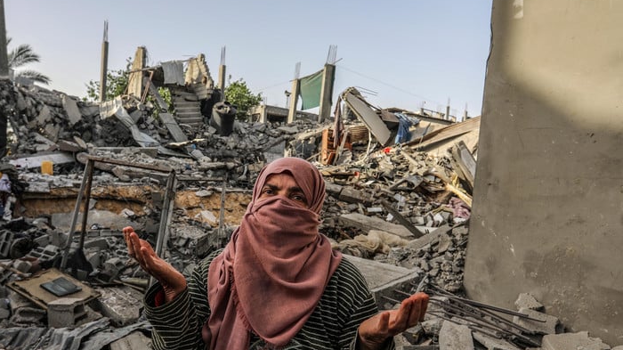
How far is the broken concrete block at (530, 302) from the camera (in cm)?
365.8
